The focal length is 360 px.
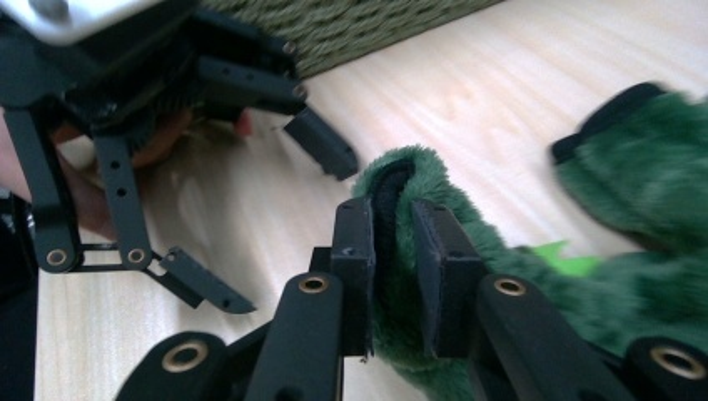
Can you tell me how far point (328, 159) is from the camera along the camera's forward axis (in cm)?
18.8

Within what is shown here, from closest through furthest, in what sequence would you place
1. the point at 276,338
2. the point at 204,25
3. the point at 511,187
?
the point at 276,338
the point at 204,25
the point at 511,187

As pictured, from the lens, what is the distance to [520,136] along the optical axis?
20.0cm

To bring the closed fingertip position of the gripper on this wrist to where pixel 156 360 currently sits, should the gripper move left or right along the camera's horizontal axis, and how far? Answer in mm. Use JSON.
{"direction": "left", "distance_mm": 38}

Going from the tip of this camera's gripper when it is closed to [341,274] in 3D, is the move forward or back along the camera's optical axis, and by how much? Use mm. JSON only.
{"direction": "back", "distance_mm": 39}

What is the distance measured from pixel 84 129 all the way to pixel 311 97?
13.8 centimetres

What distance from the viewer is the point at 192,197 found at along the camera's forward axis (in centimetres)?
20.5

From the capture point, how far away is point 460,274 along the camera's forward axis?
0.238 feet

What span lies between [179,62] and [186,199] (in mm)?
85

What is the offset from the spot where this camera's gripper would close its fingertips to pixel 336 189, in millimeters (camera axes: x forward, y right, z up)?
(83, -18, 12)

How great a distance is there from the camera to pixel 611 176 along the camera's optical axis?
15.2 centimetres

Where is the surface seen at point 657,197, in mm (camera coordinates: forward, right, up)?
(136, 115, 1)

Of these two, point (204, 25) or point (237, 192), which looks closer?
point (204, 25)

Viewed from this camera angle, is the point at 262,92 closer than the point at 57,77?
No

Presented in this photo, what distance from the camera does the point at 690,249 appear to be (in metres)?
0.13

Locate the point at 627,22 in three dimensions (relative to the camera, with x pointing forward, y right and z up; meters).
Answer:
(0.248, 0.188, 0.122)

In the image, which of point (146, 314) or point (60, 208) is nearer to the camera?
point (60, 208)

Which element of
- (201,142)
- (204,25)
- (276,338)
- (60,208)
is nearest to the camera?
(276,338)

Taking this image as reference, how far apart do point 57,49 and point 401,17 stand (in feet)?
0.68

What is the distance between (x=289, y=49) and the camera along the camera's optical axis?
0.579 ft

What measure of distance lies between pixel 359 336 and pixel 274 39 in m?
0.15

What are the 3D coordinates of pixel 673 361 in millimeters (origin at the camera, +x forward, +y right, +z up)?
(53, 47, -24)

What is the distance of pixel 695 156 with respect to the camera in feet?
0.44

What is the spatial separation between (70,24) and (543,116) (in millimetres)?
215

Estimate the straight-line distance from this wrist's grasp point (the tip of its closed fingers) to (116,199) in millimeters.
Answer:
94

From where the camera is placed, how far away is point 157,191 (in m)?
0.21

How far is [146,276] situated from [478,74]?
0.743 ft
